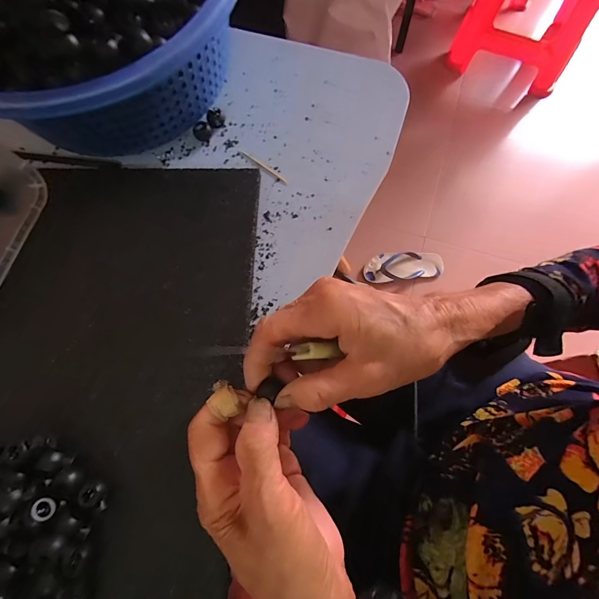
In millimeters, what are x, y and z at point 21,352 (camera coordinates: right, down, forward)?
(-223, 42, 273)

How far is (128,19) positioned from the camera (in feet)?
0.758

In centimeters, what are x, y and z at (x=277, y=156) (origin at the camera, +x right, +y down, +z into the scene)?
(-2.1, -13.8, 32.9)

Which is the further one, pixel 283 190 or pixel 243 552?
pixel 283 190

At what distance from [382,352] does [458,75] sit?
175.6 cm

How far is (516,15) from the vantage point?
1.611m

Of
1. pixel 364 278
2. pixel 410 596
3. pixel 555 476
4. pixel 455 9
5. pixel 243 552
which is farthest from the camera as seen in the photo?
pixel 455 9

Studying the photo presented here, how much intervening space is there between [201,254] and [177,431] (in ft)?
0.458

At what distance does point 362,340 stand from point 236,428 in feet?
0.325

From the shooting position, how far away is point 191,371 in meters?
0.260

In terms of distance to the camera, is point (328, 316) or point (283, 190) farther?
point (283, 190)

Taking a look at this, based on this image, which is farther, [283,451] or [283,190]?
[283,190]

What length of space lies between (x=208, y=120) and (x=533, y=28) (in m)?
2.144

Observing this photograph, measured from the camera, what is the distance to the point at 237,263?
0.945 ft

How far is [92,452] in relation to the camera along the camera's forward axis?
0.800 ft

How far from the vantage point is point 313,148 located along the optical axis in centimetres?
33.0

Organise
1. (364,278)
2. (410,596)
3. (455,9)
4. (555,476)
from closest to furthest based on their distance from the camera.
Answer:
(555,476), (410,596), (364,278), (455,9)

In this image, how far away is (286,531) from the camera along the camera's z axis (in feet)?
0.531

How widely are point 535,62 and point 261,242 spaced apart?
1628 mm

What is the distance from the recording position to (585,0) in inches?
43.57

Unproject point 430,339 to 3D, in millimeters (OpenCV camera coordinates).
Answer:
(73, 22, 189)

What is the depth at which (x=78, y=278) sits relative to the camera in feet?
0.946

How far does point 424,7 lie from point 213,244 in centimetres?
188.2
